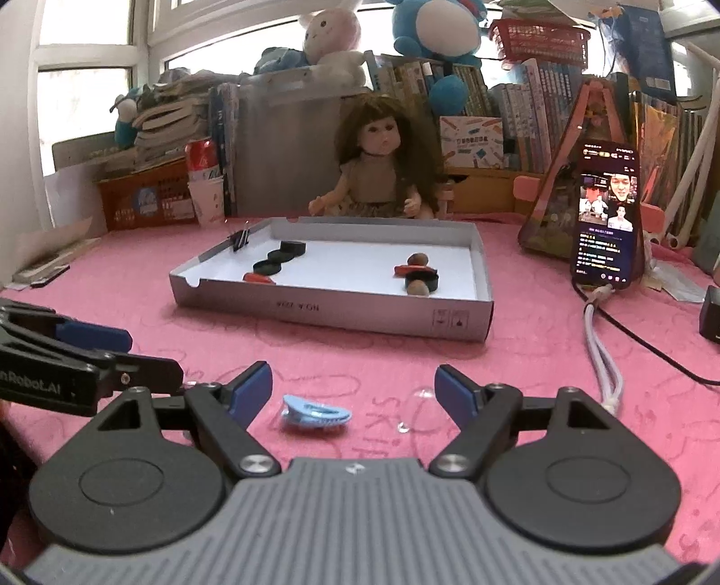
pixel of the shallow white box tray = (333, 311)
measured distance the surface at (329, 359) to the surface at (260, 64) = 71 centimeters
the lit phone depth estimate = 30 centimeters
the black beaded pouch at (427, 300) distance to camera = not visible
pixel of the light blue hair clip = (313, 415)
